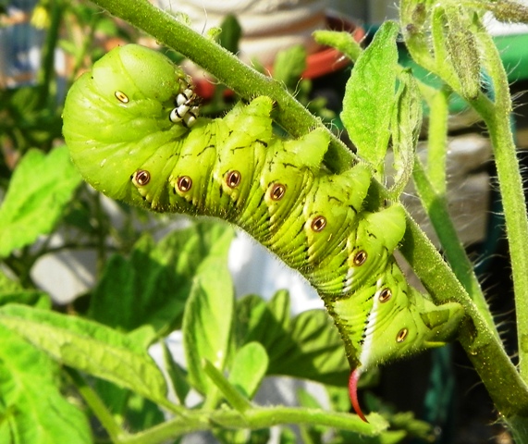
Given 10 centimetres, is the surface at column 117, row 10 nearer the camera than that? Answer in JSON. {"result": false}
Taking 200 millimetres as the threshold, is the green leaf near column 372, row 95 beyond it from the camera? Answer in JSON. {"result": false}
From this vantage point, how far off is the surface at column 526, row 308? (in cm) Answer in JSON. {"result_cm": 16}
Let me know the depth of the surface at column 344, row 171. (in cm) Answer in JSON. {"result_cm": 16}
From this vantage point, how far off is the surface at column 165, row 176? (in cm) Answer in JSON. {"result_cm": 18}
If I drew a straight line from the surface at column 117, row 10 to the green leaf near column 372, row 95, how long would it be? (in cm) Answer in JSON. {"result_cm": 4}
